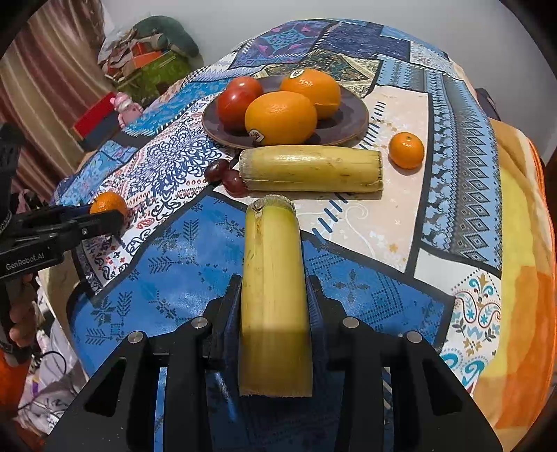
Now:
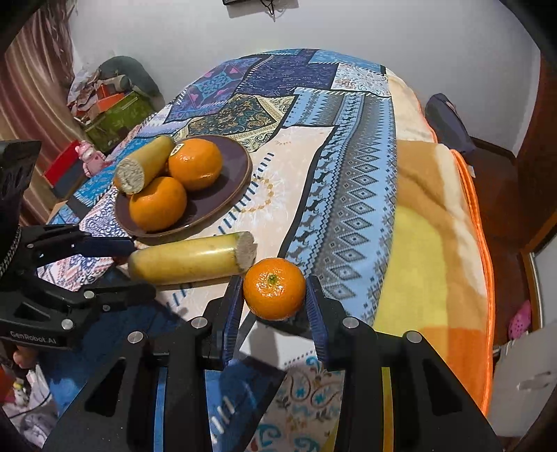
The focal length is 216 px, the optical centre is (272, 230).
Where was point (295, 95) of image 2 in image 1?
[379, 60]
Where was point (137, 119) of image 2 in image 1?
[176, 76]
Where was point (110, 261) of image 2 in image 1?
[203, 183]
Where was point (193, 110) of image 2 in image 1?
[264, 58]
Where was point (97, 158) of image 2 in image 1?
[134, 109]
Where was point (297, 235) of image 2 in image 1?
[434, 172]
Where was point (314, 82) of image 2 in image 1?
[394, 53]
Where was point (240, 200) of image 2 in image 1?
[366, 136]
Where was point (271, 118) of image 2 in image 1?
[362, 75]
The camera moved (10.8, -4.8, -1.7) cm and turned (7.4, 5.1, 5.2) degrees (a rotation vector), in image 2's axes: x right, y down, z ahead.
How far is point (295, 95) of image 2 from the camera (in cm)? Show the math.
Match in image 1: (379, 60)
Lens distortion: too large to triangulate
Depth ≈ 35.3 cm
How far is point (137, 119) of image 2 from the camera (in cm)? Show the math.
Match in image 1: (176, 76)
Lens distortion: too large to triangulate
Depth ≈ 122.1 cm
